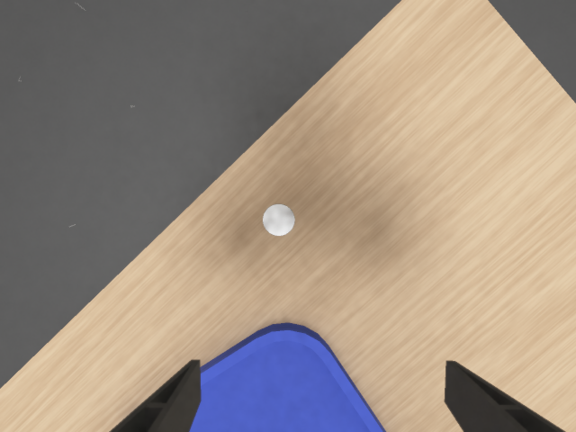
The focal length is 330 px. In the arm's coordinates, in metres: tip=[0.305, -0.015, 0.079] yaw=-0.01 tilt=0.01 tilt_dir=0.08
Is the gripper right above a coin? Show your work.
Coin: at (278, 220)
Where the gripper would land: (304, 282)
Gap right in the picture ≈ -0.017 m
Gap up in the picture ≈ 0.041 m
Picture right, in the arm's axes = (cos(yaw), sin(yaw)) = (cos(-0.01), sin(-0.01)) = (1.000, -0.010)
Picture up, in the arm's axes = (-sin(yaw), cos(yaw)) = (0.010, 1.000)
Move = gap right × picture right + gap up × picture up = -0.017 × (1.000, -0.010) + 0.041 × (0.010, 1.000) = (-0.017, 0.041) m
Target = tip + move = (0.305, -0.015) + (-0.017, 0.041) = (0.288, 0.026) m
Length of the move = √((-0.017)² + 0.041²) = 0.044 m
Lined up (within 0.02 m)? 0.044 ≥ 0.02, so no
